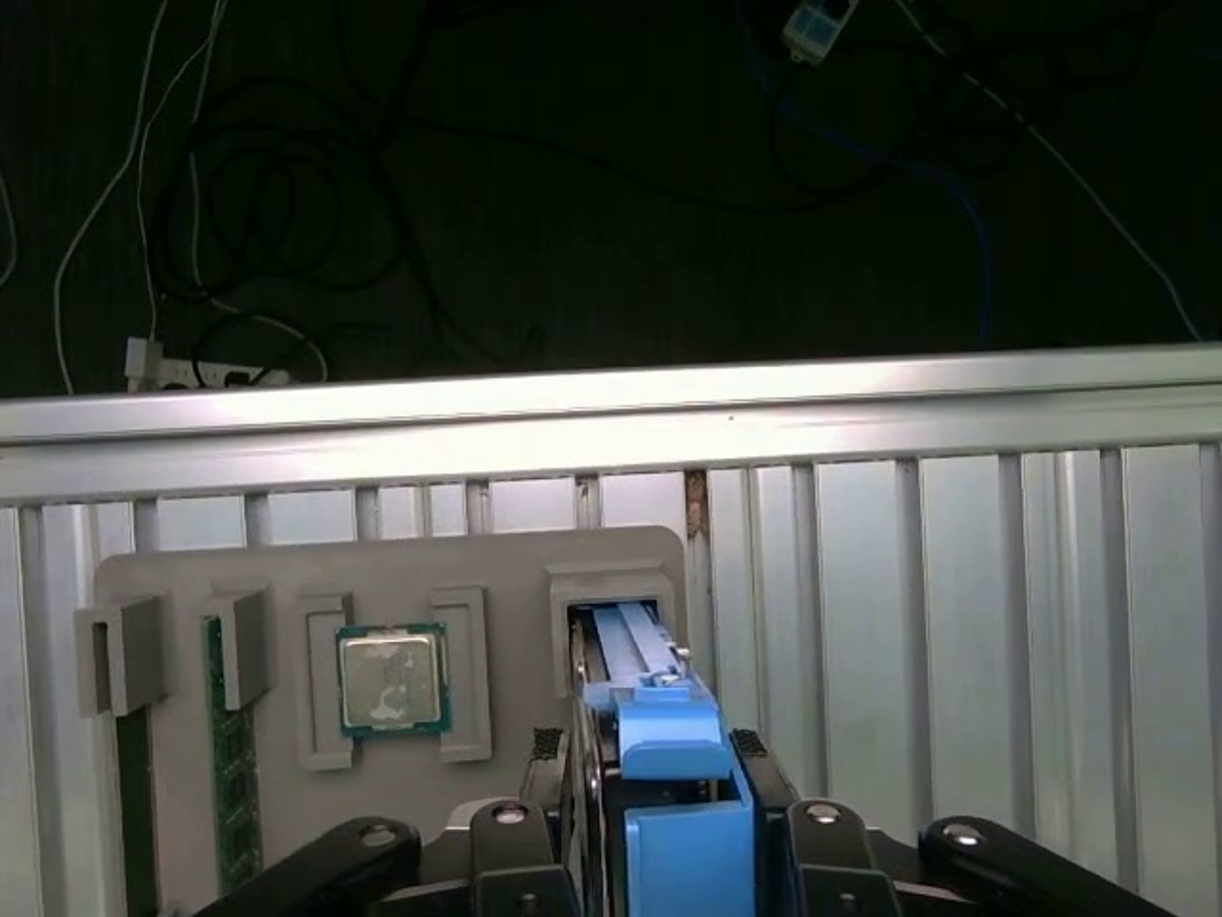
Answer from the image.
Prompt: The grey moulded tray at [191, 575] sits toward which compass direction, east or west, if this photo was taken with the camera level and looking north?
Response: west

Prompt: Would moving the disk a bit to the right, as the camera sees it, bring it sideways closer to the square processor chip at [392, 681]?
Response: no

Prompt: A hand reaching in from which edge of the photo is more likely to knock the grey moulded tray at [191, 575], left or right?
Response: left

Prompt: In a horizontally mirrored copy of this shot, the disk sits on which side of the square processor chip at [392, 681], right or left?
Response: left

